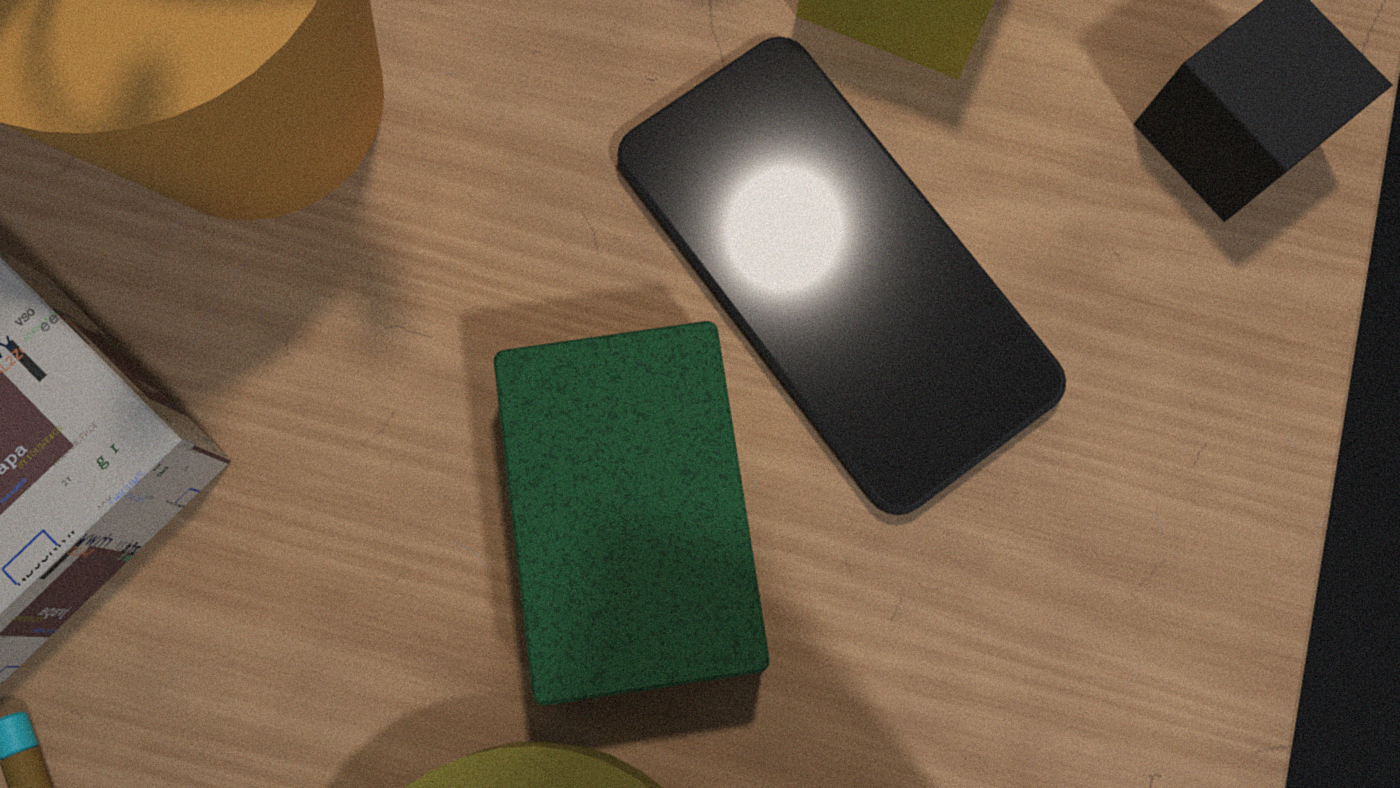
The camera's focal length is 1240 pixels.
The depth at the cube at [1258, 101] is 351 millimeters.
A straight line from the sponge at [628, 514] to the cube at [1258, 101] would be 213 millimeters long.
In camera coordinates, the point at [1118, 721] has a depth of 357 millimeters.
The picture puts the sponge at [628, 514] at a depth of 337 millimeters.
